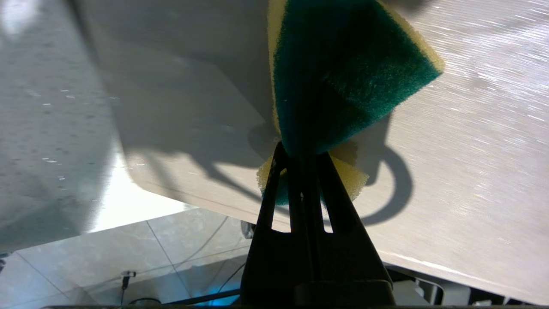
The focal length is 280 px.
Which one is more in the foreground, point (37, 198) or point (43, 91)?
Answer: Point (43, 91).
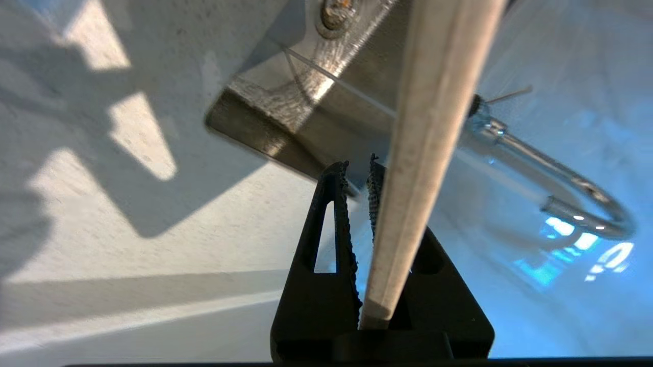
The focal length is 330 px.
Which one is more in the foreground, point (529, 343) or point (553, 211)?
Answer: Point (553, 211).
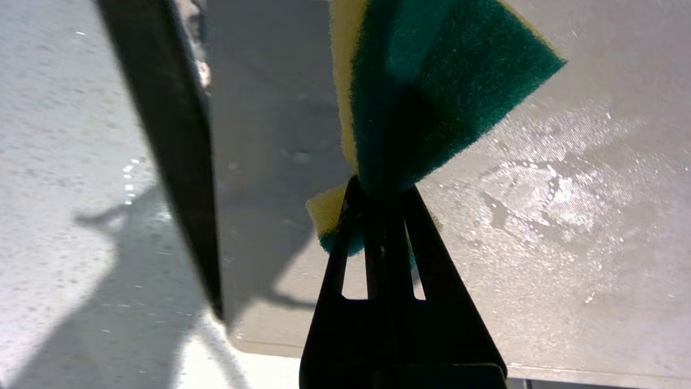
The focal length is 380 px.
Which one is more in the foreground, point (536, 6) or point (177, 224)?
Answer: Point (536, 6).
